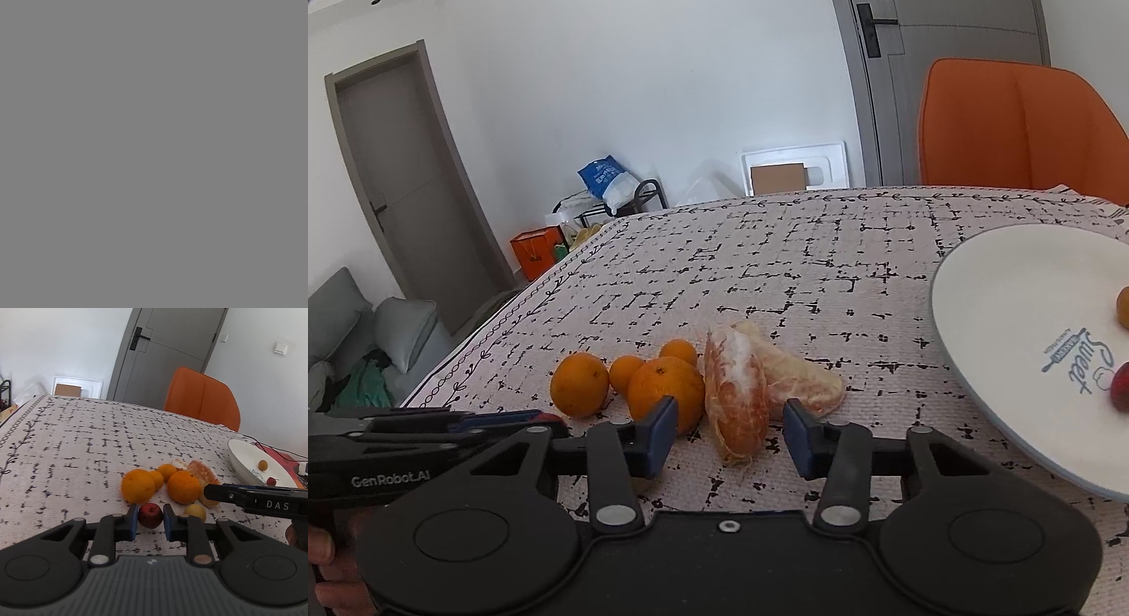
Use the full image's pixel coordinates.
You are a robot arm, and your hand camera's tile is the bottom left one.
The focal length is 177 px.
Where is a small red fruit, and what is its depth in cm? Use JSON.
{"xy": [150, 515], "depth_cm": 13.3}
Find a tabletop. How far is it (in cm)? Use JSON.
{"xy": [70, 450], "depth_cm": 22.7}
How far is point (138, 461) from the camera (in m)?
0.25
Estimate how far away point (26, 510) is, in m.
0.14
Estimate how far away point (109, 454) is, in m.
0.25
